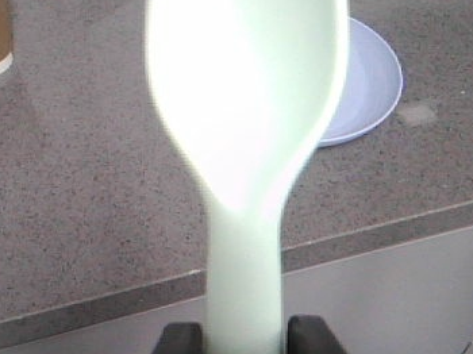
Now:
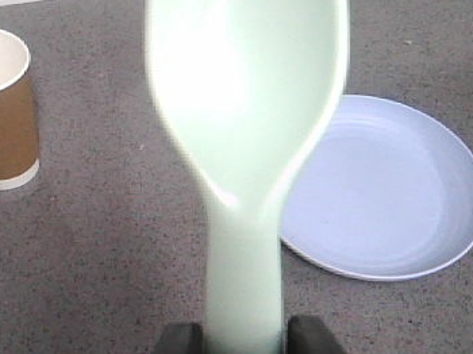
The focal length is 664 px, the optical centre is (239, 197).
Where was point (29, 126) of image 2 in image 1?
[1, 16]
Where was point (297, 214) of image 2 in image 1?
hidden
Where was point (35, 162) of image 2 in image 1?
[9, 55]
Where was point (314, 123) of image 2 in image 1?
moved
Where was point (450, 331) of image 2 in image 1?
[363, 188]
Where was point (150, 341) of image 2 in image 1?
[105, 192]
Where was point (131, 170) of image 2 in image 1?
[94, 65]
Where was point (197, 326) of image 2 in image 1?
on the gripper
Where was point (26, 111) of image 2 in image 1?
out of view
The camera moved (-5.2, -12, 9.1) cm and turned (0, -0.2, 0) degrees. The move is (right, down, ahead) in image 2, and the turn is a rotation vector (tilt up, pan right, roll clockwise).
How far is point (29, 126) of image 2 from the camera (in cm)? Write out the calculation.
Same point in image 1: (1, 16)
Lens distortion: small
With the camera's turn undone = (1, 16) rotated by (0, 0.2, 0) degrees = (4, 16)
Disparity in y = 16 - 126 = -110 px
Pixels from centre = 16 - 197 = -181 px
Depth = (focal length × move down - pixels from centre × move ahead) / disparity = (664 × (-12) - (-181) × 9.1) / (-110) = (-7968 - (-1647.1)) / (-110) = -6320.9 / (-110) = 57.5 cm
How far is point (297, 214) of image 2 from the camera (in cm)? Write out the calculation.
Same point in image 1: hidden, so can't triangulate
Depth by eye ≈ 61.1 cm
